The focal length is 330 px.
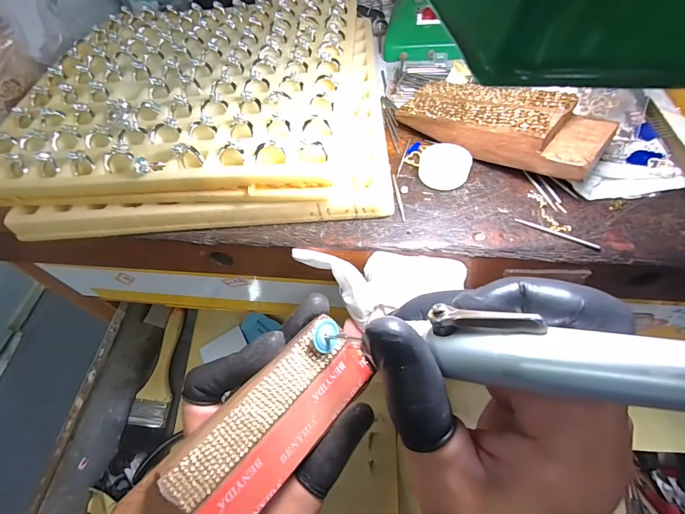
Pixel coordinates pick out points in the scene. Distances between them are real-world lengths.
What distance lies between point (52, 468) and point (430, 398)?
41.0 cm

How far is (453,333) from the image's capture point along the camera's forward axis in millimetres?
117

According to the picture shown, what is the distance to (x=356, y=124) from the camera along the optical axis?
24.7 centimetres

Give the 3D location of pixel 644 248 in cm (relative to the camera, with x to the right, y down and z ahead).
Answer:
(16.2, -0.4, 17.6)

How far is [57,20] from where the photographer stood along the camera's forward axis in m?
0.34

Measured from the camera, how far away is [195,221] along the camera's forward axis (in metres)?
0.21

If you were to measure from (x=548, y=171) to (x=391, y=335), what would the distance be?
6.11 inches

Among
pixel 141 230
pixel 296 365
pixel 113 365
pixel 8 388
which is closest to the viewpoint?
pixel 296 365

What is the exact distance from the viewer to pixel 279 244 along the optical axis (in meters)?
0.21

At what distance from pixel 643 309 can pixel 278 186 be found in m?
0.27

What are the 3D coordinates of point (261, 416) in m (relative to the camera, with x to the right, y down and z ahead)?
(-0.039, 0.077, 0.160)

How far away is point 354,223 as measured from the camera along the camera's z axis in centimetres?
20.9

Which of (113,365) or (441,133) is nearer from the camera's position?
(441,133)

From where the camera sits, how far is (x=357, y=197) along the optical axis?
0.672 feet

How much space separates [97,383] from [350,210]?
1.171ft

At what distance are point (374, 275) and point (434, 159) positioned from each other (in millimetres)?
88

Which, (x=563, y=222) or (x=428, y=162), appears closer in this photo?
(x=563, y=222)

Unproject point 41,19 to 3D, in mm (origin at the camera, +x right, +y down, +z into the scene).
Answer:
(-298, -235, 325)

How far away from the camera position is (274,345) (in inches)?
6.77

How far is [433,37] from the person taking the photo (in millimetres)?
306

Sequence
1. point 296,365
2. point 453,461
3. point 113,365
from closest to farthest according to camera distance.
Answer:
point 453,461 → point 296,365 → point 113,365

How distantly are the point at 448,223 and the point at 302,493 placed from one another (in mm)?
166

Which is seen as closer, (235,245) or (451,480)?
(451,480)
